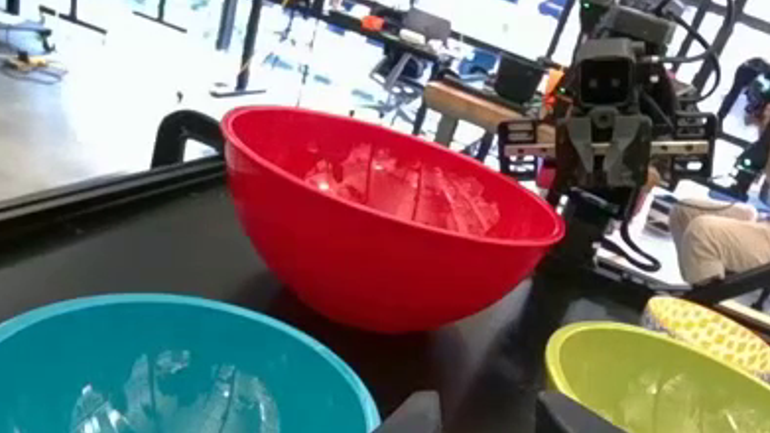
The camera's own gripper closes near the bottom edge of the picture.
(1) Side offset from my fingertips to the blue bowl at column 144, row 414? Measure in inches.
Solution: left by 6
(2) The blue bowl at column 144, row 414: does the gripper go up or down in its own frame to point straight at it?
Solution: down
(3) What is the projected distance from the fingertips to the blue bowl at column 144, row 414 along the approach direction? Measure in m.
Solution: 0.16
